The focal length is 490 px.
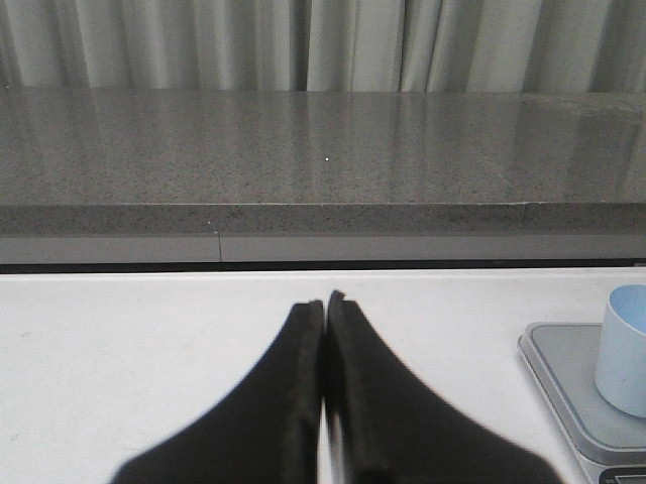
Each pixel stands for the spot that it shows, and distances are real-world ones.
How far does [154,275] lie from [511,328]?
0.421m

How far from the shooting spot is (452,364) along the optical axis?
0.484 meters

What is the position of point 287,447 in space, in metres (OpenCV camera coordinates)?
(-0.005, 0.029, 0.063)

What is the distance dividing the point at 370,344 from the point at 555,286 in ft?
1.904

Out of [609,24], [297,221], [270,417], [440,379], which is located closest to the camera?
[270,417]

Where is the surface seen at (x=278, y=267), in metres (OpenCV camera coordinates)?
(-0.059, 0.062, 0.635)

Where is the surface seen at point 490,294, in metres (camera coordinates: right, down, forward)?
(0.197, 0.090, 0.590)

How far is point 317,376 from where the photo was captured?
0.093 metres

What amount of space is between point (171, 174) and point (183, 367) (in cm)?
28.2

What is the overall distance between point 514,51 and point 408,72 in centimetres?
24.9

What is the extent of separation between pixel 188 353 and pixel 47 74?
93.3 cm

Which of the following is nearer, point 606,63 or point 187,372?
point 187,372

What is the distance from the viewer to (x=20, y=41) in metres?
1.081

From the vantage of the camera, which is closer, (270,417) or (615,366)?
(270,417)

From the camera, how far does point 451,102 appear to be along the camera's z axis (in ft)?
3.529

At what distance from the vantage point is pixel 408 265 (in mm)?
642

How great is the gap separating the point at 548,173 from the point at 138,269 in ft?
1.834

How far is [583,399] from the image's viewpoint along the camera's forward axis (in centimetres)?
39.8

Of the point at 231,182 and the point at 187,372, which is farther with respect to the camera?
the point at 231,182

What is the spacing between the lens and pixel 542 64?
47.43 inches

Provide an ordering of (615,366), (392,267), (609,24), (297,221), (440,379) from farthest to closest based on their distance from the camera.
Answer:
(609,24) → (392,267) → (297,221) → (440,379) → (615,366)

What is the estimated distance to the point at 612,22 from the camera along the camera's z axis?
44.40 inches

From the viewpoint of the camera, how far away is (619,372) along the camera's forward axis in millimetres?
378
